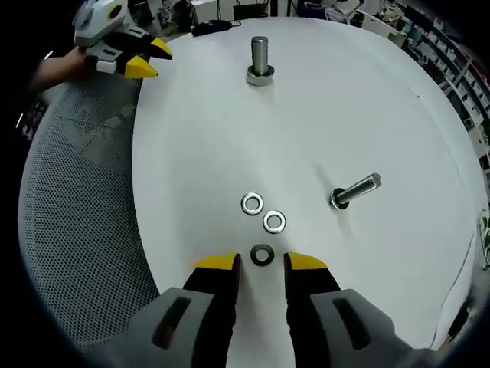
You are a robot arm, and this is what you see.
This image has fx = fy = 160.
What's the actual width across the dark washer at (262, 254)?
2.0 centimetres

